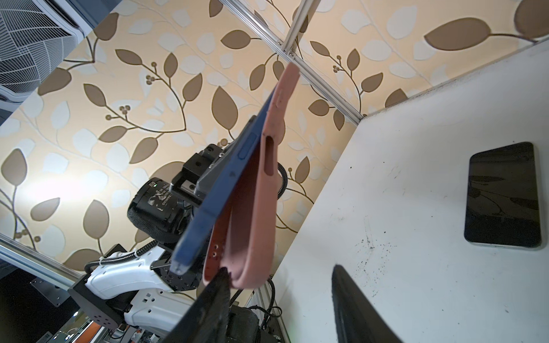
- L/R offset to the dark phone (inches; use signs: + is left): -11.9
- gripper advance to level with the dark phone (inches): 6.0
